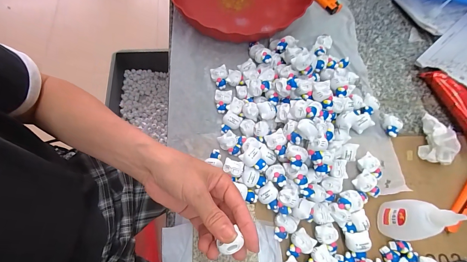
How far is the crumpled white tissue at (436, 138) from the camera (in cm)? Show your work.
Edges: (428, 113), (428, 162)
True size: about 6.5 cm
Apparent size = 162 - 113 = 49 px
Focal length: about 240 px
Distance = focal length * true size / apparent size = 240 * 6.5 / 49 = 31.8 cm
